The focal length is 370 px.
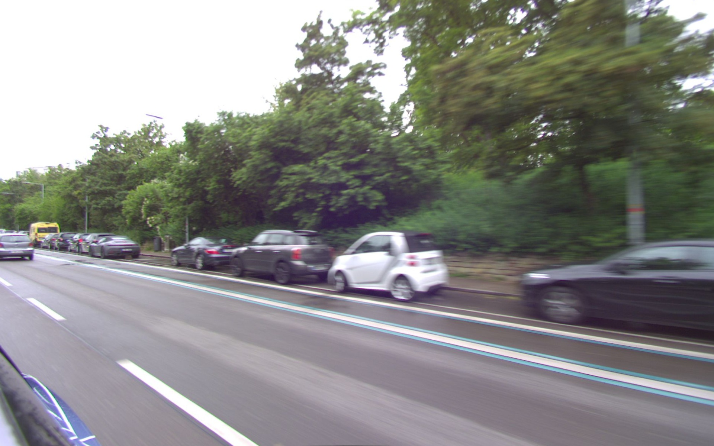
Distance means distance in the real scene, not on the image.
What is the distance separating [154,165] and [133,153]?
731 cm

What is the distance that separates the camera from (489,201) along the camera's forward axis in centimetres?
1363

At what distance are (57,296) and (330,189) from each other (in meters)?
9.46

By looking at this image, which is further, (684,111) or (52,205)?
(52,205)

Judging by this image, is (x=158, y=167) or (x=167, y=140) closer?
(x=158, y=167)

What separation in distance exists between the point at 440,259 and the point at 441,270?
267 millimetres

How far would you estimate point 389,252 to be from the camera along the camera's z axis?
379 inches

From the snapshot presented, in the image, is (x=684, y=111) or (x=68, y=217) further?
(x=68, y=217)

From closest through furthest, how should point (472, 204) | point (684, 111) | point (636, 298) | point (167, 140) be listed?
point (636, 298) < point (684, 111) < point (472, 204) < point (167, 140)

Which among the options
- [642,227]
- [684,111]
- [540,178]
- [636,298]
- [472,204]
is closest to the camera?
[636,298]

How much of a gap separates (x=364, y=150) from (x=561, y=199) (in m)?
7.68

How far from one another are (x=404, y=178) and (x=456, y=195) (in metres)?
2.70

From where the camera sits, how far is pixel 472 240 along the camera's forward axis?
11.5 m

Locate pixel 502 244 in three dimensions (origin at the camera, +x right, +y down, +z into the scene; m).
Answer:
(4.50, 0.67, 11.03)

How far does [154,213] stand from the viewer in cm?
2680

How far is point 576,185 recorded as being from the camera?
10852mm

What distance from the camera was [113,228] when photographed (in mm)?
34673

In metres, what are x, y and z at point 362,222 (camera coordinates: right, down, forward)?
(0.51, 0.04, 16.97)

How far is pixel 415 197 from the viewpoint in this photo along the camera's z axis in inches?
750

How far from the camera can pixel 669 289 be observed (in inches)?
212

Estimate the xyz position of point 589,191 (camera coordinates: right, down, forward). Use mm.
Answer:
(6893, -846, 10742)

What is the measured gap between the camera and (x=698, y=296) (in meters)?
5.24

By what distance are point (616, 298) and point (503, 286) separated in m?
3.94
